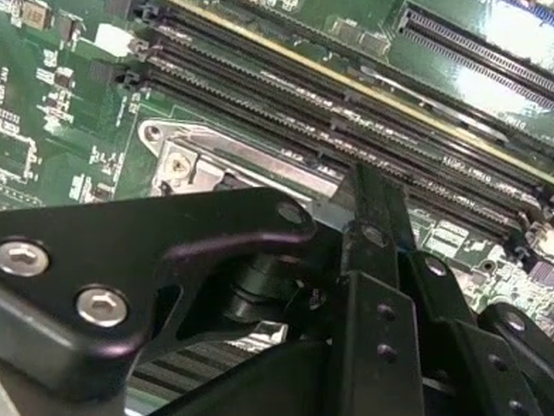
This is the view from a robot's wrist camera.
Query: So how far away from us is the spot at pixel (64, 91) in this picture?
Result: 7.7in
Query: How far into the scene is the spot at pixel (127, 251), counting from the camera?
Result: 3.4in
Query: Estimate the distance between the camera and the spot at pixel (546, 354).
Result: 4.3in
